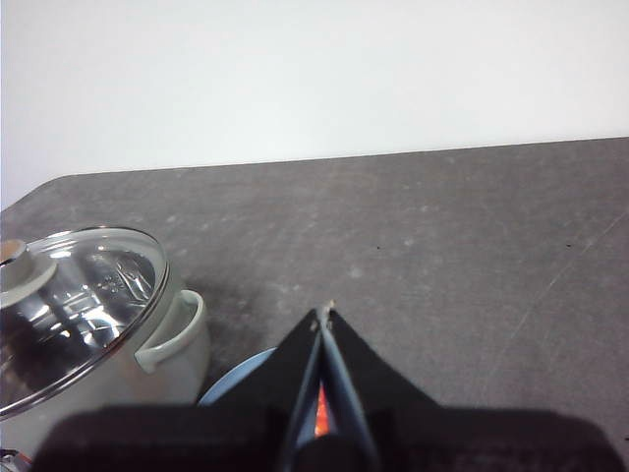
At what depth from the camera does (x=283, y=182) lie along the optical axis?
30.86 inches

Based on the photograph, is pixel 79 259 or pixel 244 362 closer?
pixel 244 362

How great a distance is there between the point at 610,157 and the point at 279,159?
1.812 ft

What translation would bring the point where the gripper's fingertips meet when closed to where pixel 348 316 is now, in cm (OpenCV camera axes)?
(2.9, 6.4, 35.8)

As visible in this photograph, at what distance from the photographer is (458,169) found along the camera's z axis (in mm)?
712

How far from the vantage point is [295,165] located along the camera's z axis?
0.835 m

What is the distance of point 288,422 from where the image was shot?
7.5cm

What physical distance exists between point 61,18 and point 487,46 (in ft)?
2.383

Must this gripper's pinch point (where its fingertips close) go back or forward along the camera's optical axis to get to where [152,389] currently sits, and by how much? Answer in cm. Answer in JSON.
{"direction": "forward", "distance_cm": 21.4}

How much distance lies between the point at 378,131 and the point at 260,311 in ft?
1.383

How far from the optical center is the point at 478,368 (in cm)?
41.0

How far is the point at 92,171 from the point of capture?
97.8 cm

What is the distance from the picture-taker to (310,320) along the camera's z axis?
11.8cm

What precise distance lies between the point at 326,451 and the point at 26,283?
352mm

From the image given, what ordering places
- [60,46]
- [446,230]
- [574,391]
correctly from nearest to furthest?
[574,391] < [446,230] < [60,46]

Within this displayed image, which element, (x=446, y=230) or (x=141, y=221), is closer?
(x=446, y=230)

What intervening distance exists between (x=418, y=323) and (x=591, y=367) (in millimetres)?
157

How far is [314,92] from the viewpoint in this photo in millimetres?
775

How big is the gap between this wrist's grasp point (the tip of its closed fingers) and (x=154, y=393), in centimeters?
27.2

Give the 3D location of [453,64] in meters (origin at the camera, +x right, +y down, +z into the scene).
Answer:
(0.206, -0.268, 0.699)

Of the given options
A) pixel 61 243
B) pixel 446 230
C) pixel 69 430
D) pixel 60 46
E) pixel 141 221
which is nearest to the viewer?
pixel 69 430

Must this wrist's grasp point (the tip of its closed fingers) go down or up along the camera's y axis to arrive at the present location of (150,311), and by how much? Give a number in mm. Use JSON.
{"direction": "down", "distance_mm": 34}

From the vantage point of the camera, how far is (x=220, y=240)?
0.665 meters

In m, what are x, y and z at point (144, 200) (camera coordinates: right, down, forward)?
(-0.329, -0.065, 0.824)

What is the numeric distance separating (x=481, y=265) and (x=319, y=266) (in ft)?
0.642

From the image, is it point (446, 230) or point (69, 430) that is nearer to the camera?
point (69, 430)

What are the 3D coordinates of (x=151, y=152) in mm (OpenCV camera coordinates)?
(-352, -169, 918)
